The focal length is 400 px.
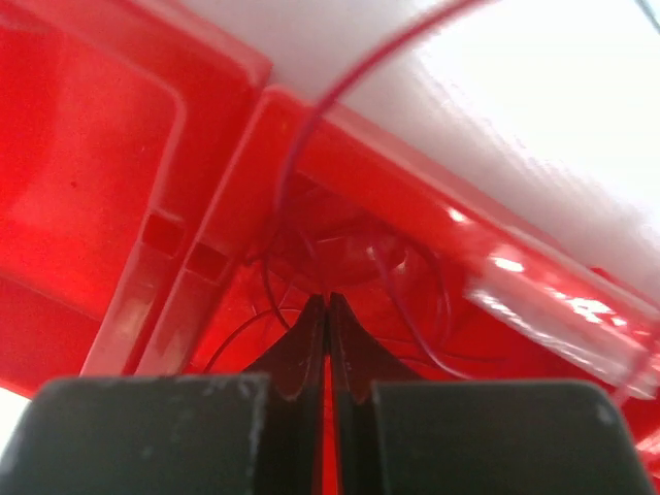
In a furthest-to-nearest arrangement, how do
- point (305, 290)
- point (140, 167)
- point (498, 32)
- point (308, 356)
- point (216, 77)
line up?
point (305, 290) > point (140, 167) > point (498, 32) > point (308, 356) > point (216, 77)

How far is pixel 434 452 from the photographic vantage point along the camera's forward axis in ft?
0.098

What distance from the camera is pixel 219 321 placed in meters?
0.184

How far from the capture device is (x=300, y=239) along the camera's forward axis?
162 mm

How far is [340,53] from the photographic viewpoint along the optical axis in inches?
4.98

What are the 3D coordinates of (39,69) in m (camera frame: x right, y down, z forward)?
(-0.099, -0.062, 0.136)

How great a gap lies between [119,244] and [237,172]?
12.5cm

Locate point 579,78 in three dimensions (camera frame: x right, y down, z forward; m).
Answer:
(0.077, -0.054, 0.124)

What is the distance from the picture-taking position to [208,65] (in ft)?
0.203

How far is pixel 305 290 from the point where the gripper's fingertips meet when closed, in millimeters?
27

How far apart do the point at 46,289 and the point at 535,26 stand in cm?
21.9

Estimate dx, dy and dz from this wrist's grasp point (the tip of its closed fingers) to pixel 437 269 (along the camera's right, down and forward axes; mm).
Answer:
(45, -11, 16)

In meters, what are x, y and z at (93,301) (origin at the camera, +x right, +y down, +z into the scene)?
(-0.110, 0.022, 0.184)

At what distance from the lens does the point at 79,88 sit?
0.138 m

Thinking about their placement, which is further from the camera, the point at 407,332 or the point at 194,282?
the point at 407,332

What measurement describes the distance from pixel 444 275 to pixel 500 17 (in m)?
0.093

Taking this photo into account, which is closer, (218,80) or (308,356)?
(218,80)

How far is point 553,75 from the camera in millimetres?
124

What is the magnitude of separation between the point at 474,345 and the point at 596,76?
0.355 feet

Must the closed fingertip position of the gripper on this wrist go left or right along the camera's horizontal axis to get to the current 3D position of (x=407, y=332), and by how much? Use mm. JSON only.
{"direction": "right", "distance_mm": 36}

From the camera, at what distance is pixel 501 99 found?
12.9 cm

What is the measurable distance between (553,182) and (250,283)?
0.124 m

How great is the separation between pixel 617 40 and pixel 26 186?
0.700ft

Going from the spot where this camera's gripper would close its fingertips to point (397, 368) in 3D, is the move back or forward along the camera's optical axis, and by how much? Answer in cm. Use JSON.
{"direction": "back", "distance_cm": 6.8}

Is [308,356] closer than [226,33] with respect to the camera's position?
Yes

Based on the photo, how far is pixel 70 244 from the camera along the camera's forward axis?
0.561ft

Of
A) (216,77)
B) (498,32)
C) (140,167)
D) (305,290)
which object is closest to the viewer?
(216,77)
